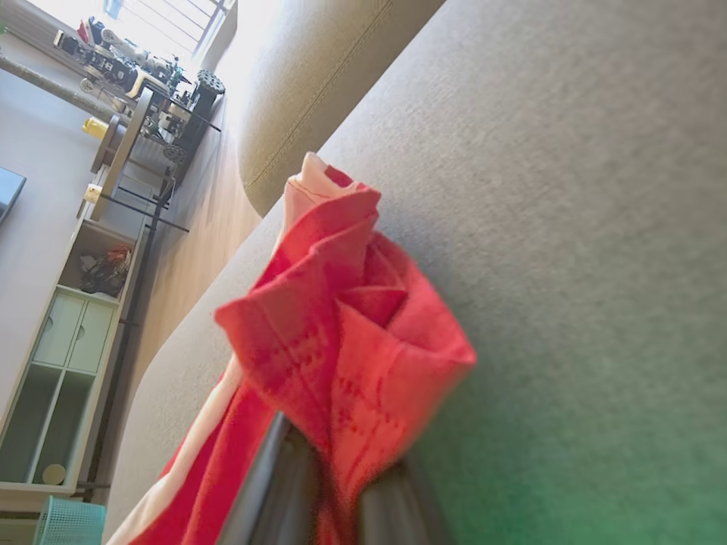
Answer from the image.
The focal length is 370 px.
How far is the surface at (666, 434) from me, looking through this camera in inches?
Answer: 2.7in
How far is the surface at (620, 33) from me, looking through this camera in inches?
Answer: 4.2in
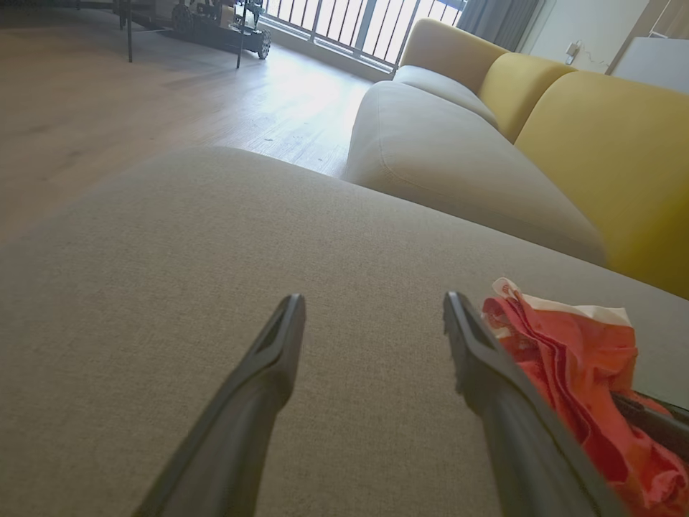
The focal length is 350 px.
How far is the garment at (573, 358) from me, looking through this camera in inches?
Answer: 7.8in
How far is the yellow backrest at (665, 179) from me, looking through this camera in inches?
Answer: 27.4in
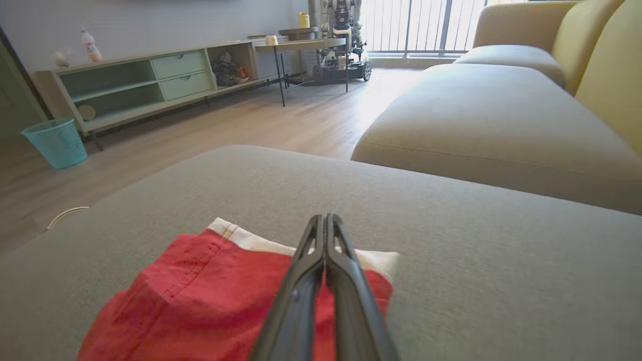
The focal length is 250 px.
How far is the surface at (231, 322) from me, looking through this camera in inches?
Answer: 5.8in
How far is the sideboard at (150, 85) from me, looking through this camera in inches?
Answer: 70.1in
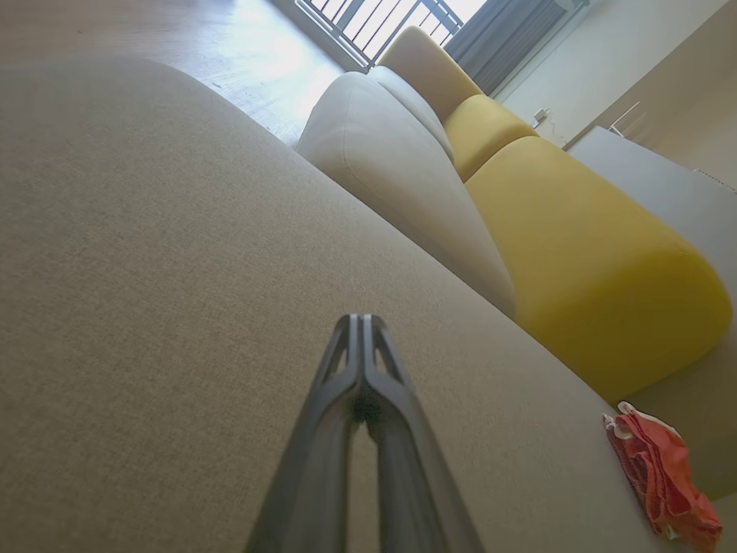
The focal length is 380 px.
How far is the surface at (567, 41) from me, looking through this camera in inches?
Answer: 111.7in
How far is the garment at (661, 479) from me, looking through this camera in inches?
Answer: 16.9in
